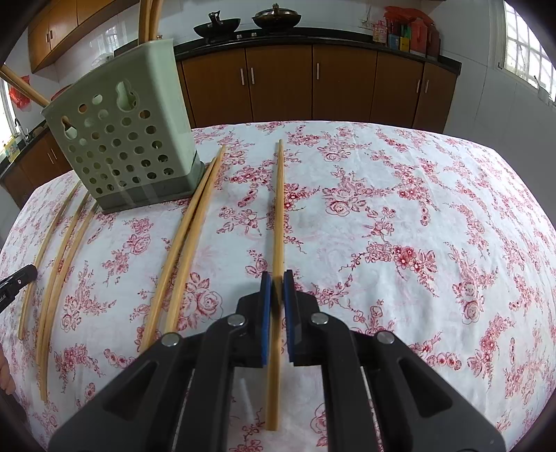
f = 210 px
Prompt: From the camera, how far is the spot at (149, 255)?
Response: Roughly 14.1 cm

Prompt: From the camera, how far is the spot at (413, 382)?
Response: Roughly 4.5 cm

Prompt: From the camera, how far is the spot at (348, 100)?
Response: Roughly 109.4 cm

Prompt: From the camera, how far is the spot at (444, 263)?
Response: Roughly 12.3 cm

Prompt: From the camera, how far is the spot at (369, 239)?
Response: Roughly 14.3 cm

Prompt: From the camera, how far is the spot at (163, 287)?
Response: Roughly 12.1 cm

